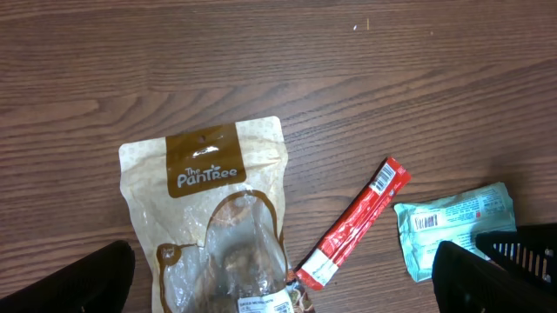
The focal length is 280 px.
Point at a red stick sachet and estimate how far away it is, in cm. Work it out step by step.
Pixel: (339, 242)
Edges: (305, 284), (400, 165)
Size in the image = √((400 - 305)² + (284 - 165)²) = 152 px
Physical size ≈ 15.8 cm
Depth = focal length · physical size / size in the image = 280 · 15.8 / 152 = 29.1 cm
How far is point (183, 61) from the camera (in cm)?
28.6
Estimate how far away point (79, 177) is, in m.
0.263
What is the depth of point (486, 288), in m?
0.067
